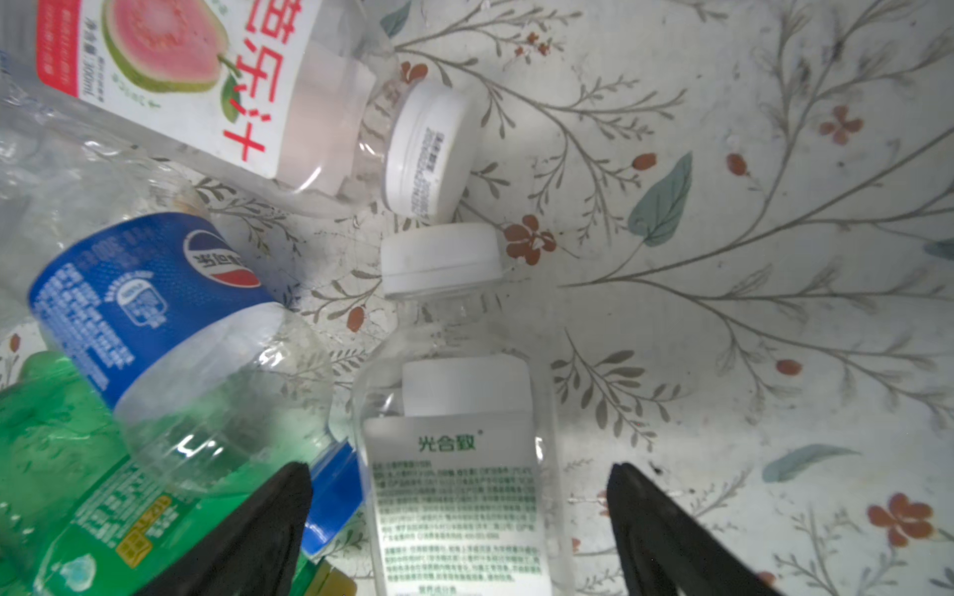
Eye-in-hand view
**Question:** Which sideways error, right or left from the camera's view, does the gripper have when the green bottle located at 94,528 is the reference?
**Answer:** Right.

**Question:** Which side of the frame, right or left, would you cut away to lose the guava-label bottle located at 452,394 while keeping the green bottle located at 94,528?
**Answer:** Right.

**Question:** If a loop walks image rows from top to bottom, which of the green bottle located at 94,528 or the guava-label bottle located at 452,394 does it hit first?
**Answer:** The guava-label bottle.

